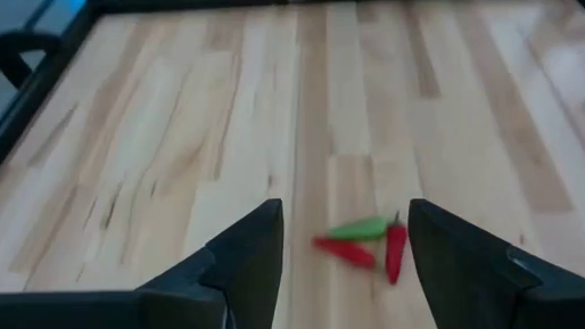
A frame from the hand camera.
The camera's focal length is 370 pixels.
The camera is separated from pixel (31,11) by 244.1 centimeters.
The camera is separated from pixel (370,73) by 45.2 centimeters.
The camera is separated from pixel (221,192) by 36.9 centimeters.
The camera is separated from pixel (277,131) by 41.1 centimeters.
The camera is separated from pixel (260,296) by 8.0 centimeters.
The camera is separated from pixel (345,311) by 29.0 centimeters.
